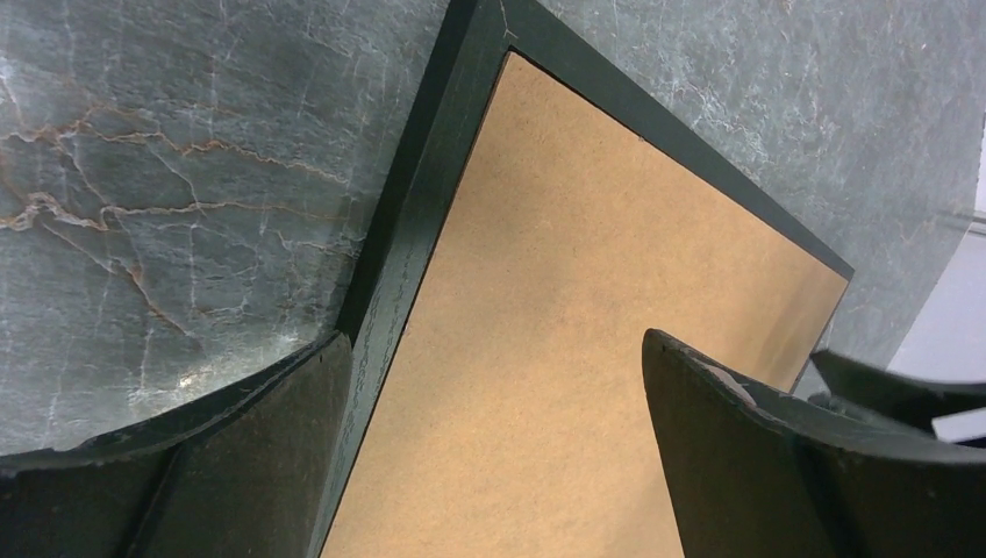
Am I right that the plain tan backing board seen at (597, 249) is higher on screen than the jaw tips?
yes
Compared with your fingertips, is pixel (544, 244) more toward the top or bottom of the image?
top
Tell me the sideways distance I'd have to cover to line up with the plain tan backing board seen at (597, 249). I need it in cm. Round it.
4 right
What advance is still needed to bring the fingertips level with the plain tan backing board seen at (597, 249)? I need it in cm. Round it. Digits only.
7
